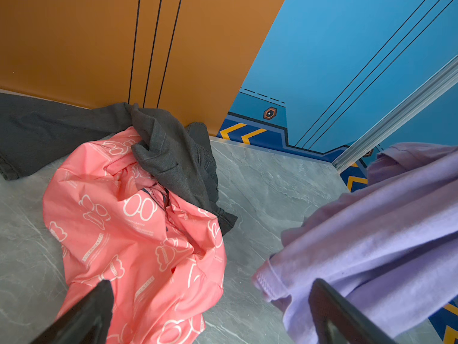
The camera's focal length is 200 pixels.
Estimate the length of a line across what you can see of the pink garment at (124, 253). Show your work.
Actual span: about 23.7 cm
Edges: (53, 176), (199, 333)
Span in the image = sqrt((199 - 53)^2 + (333 - 176)^2) = 214 px
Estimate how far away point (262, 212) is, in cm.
53.5
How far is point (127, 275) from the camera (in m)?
0.26
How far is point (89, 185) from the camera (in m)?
0.23
